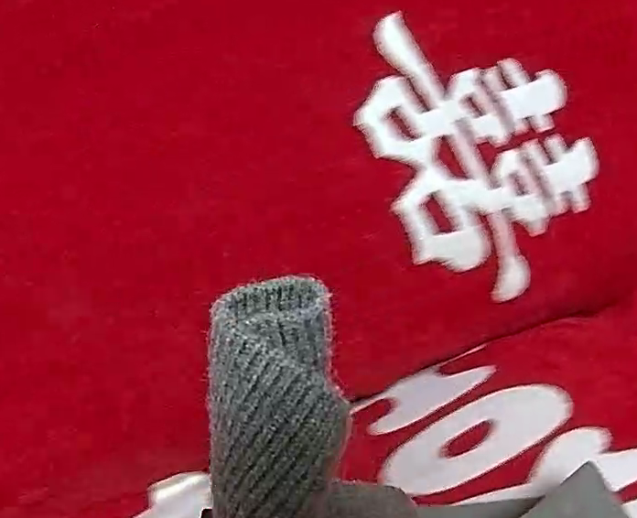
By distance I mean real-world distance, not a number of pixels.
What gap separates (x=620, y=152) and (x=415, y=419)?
284 millimetres

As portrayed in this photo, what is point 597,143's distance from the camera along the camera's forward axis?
0.419 m

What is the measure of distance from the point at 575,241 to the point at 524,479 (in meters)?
0.194

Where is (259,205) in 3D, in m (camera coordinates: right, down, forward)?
(-0.036, -0.033, 0.347)

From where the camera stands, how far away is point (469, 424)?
0.371 metres

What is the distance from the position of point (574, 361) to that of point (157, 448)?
0.315m

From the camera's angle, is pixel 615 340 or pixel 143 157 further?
pixel 615 340

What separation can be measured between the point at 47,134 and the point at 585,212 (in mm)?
389

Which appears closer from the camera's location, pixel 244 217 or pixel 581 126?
pixel 244 217

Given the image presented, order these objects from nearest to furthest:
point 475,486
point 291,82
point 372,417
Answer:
point 475,486 → point 291,82 → point 372,417

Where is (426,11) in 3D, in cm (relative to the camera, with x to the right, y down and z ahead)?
(8.2, -18.7, 38.7)

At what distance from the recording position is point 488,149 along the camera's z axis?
0.390 m

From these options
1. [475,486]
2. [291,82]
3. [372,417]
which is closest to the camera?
[475,486]

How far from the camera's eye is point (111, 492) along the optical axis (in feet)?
1.171

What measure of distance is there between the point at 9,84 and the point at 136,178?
4.23 inches

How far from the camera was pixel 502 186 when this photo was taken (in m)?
0.390

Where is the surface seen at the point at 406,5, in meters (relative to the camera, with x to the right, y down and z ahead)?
(0.067, -0.189, 0.382)

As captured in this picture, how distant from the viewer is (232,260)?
0.341 meters

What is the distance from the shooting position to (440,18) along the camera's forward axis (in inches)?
15.33

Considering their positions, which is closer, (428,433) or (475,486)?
(475,486)

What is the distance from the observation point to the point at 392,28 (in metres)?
0.378

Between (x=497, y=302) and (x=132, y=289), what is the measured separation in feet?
0.837

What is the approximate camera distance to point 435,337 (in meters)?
0.396
